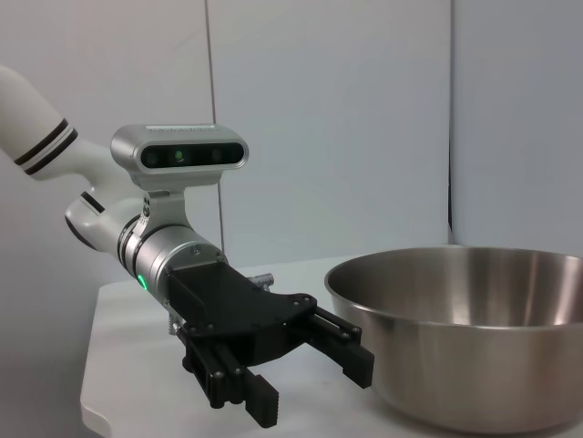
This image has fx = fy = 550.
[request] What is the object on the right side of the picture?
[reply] It is a large, shiny metal bowl.
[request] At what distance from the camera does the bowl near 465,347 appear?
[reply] around 374 mm
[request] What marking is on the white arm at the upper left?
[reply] It has dark stripes running around it.
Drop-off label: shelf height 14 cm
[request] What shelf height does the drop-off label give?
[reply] 14 cm
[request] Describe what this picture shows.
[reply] A white robot arm with a black two-fingered gripper and a mounted camera reaches over a white table beside a large metal bowl, with pale panels behind.
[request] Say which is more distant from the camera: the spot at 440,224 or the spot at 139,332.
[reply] the spot at 440,224
